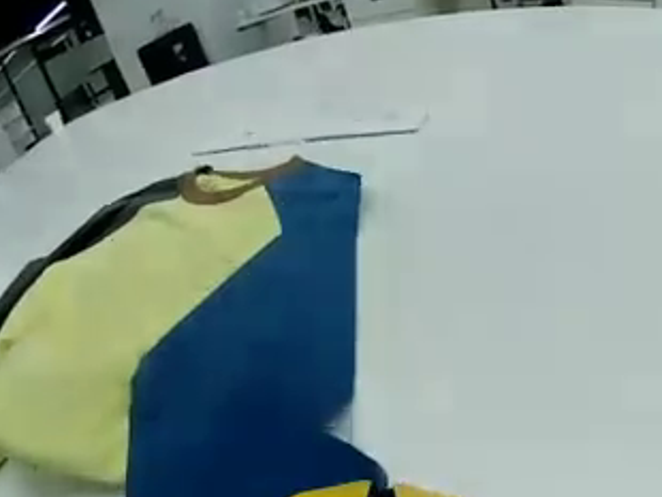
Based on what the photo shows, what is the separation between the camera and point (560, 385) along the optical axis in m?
0.165

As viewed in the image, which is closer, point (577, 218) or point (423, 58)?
point (577, 218)

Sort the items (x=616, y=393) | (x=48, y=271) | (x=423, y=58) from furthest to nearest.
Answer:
(x=423, y=58) → (x=48, y=271) → (x=616, y=393)

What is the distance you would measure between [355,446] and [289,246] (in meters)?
0.153

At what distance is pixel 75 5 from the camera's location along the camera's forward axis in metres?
2.720

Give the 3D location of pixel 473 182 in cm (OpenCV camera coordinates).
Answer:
(10.0, -4.8, 30.7)

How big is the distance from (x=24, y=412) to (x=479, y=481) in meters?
0.233

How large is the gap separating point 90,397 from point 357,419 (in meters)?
0.148

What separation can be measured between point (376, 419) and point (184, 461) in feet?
0.289

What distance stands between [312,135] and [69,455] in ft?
1.254

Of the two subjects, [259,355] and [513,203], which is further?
[513,203]

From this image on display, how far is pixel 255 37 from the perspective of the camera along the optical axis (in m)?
2.723

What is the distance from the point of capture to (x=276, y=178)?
1.289ft

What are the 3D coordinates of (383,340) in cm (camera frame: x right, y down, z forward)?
(2.6, 4.5, 21.9)

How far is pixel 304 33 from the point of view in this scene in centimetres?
303.5

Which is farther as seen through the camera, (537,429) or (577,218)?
(577,218)

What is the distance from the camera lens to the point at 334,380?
0.663ft

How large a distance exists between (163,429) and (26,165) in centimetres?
144.2

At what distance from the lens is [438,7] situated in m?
2.268

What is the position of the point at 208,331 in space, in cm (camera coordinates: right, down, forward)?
(-6.8, 4.5, 24.0)

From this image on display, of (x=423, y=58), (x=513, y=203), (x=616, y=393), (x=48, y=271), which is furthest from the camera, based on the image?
(x=423, y=58)

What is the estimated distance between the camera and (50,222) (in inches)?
23.05

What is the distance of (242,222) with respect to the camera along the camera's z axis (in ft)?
1.150
